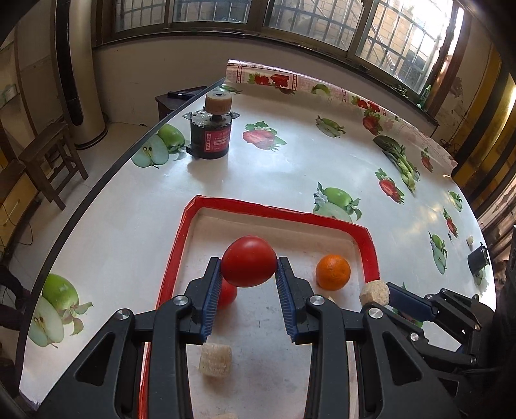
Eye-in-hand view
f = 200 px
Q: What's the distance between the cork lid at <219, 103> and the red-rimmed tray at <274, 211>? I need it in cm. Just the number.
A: 14.5
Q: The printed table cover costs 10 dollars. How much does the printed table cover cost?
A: 10 dollars
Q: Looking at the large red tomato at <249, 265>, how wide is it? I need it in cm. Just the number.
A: 3.4
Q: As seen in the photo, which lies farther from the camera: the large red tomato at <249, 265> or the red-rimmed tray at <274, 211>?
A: red-rimmed tray
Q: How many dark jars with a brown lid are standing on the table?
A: There is one dark jar with a brown lid on the table.
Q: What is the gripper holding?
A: A red tomato
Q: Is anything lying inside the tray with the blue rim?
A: The tray's rim is red, not blue, and there are things lying inside it.
